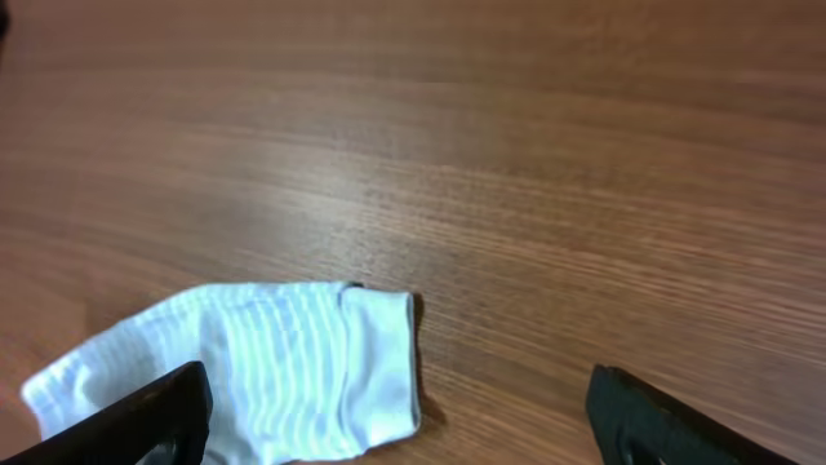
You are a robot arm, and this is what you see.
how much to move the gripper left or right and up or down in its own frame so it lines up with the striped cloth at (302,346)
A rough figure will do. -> 0.06 m to the left; 0.08 m down.
